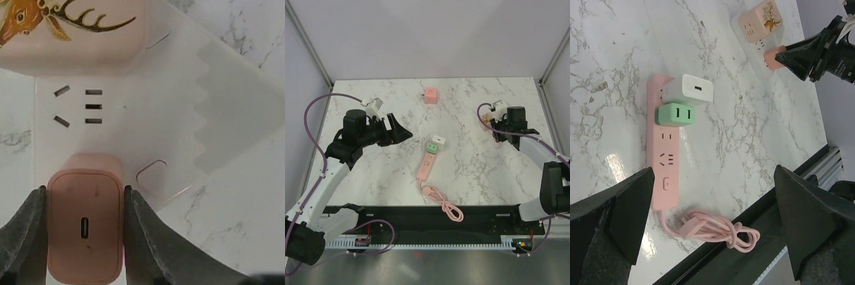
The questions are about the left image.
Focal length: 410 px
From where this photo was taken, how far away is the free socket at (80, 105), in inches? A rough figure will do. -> Approximately 7 in
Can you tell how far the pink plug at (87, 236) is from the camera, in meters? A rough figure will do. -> Approximately 0.14 m
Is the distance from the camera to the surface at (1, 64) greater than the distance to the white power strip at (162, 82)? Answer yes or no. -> No
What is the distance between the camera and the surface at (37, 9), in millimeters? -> Approximately 117 mm
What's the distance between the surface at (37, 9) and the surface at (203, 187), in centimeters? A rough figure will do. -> Approximately 15 cm
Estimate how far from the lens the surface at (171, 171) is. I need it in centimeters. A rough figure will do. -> Approximately 19 cm
